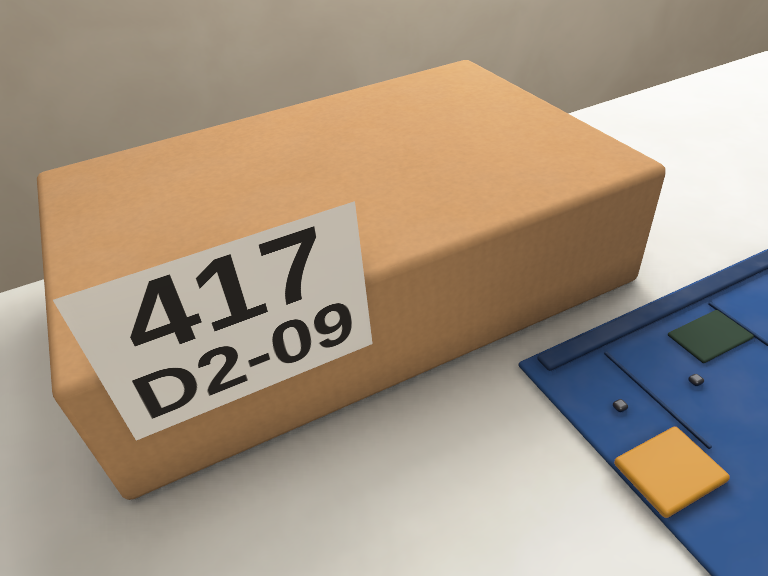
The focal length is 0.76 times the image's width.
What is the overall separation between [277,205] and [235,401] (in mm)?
168

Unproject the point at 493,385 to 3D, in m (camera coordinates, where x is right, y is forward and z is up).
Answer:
(0.093, 0.500, -0.083)

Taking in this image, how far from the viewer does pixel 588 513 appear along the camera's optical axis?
1.343 feet

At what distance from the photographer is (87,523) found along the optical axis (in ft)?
1.415

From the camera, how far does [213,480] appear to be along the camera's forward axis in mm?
451

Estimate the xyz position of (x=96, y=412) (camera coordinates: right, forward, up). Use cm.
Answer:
(-18.4, 37.7, -8.0)

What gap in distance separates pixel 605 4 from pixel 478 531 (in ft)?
6.725

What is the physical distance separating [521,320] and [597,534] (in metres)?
0.192

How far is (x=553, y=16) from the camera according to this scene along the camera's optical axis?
1.915 metres

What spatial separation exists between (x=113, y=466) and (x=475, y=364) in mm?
296

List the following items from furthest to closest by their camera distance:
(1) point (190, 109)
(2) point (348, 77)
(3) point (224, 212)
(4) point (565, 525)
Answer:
1. (2) point (348, 77)
2. (1) point (190, 109)
3. (3) point (224, 212)
4. (4) point (565, 525)

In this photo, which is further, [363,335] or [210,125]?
[210,125]

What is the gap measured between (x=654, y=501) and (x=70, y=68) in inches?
59.35

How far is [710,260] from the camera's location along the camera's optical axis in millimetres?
601

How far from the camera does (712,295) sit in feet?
1.819

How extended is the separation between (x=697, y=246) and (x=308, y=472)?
1.514 feet

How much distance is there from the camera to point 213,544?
16.23 inches

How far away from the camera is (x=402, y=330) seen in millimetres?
465

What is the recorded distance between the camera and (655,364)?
497mm

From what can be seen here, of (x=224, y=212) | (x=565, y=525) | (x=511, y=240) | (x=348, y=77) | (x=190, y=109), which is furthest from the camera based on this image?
(x=348, y=77)

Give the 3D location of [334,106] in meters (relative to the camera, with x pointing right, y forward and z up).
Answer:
(-0.054, 0.641, 0.198)

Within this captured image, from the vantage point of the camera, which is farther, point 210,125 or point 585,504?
point 210,125

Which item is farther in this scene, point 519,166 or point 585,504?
point 519,166
